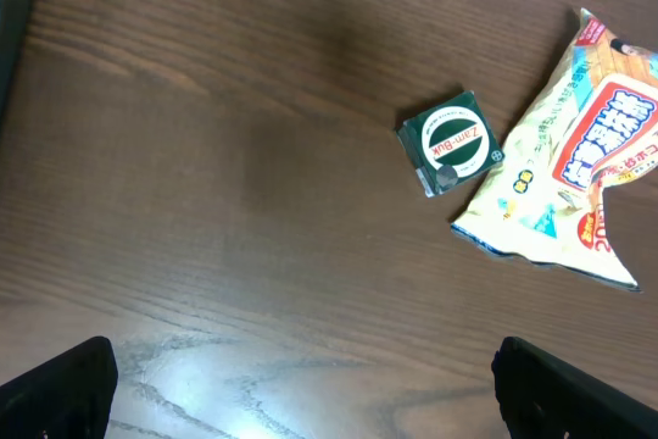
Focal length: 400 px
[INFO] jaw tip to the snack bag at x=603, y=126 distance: 306 mm.
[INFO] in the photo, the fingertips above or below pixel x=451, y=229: Below.
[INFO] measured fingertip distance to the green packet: 259 mm.
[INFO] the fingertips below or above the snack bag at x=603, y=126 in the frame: Below.
